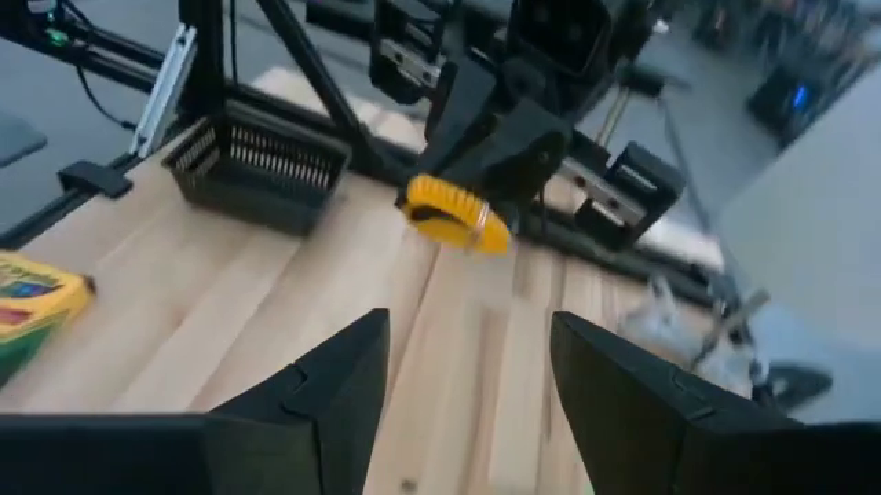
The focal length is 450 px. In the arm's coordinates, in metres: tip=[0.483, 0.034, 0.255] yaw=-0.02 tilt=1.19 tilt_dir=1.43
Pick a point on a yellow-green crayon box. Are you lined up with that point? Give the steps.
Yellow-green crayon box: pixel (47, 294)
Spot straight below the gripper: below the image
Gap right in the image ≈ -0.239 m
Gap up in the image ≈ 0.144 m
Image right, in the arm's axes = (cos(yaw), sin(yaw)) = (cos(-0.02), sin(-0.02)) = (1.000, -0.020)
Image up, in the arm's axes = (-sin(yaw), cos(yaw)) = (0.020, 1.000)
Move = gap right * image right + gap up * image up = -0.239 * (1.000, -0.020) + 0.144 * (0.020, 1.000) = (-0.236, 0.149) m
Target = tip + move = (0.483, 0.034) + (-0.236, 0.149) = (0.247, 0.183) m
Distance to move = sqrt((-0.236)^2 + 0.149^2) = 0.279 m
Lined up (within 0.02 m)? 0.279 >= 0.02, so no
